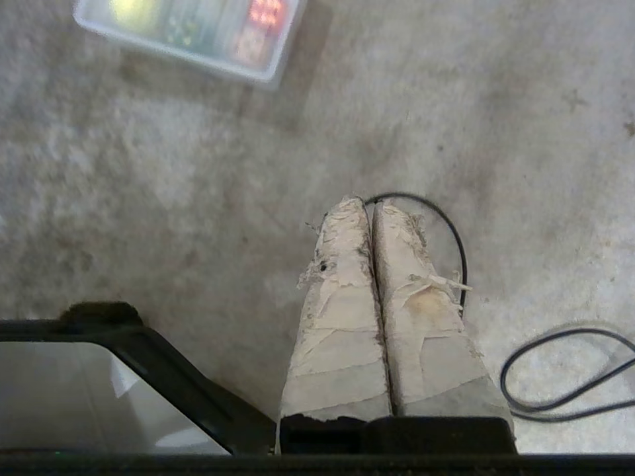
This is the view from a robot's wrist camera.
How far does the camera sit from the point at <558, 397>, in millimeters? Approx. 558 mm
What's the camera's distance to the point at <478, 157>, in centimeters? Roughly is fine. Approx. 57 cm
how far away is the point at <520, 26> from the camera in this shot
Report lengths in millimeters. Approx. 573 mm
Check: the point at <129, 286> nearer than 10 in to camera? No
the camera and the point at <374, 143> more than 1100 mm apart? No
